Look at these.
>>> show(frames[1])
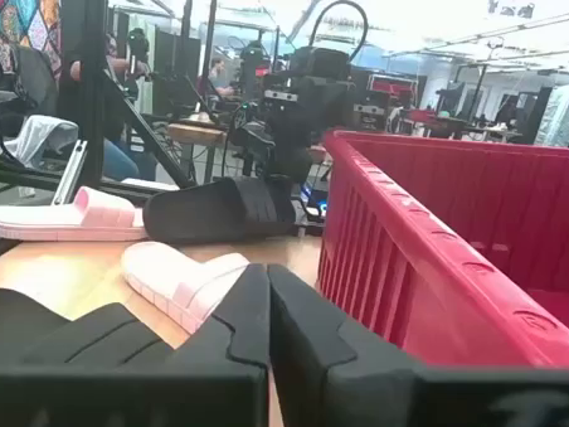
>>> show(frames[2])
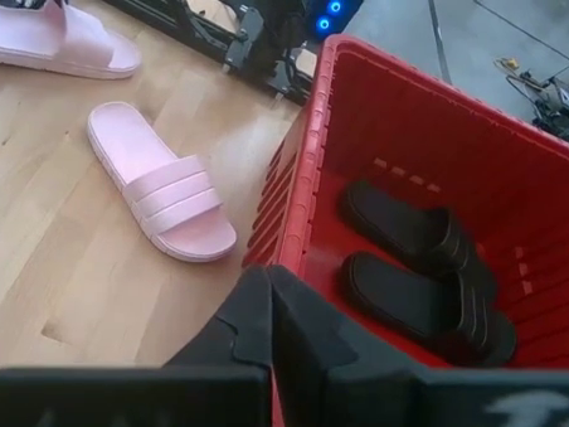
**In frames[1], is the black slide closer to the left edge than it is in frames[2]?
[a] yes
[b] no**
a

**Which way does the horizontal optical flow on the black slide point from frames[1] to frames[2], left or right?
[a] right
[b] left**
a

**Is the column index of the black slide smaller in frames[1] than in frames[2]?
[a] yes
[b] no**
a

